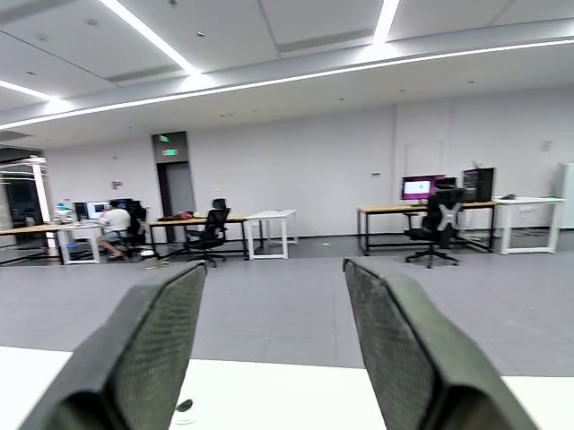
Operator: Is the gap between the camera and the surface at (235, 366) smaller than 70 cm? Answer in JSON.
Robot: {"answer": true}
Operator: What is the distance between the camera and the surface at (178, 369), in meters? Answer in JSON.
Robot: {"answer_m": 0.077}
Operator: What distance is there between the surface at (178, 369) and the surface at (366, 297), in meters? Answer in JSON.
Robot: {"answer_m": 0.057}
